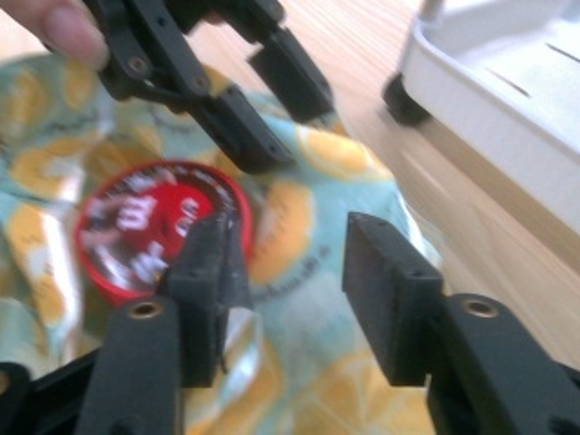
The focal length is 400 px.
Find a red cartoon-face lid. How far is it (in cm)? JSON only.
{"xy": [140, 212], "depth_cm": 14.3}
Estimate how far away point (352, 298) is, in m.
0.096
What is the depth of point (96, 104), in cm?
20.6
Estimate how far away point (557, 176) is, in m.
0.182
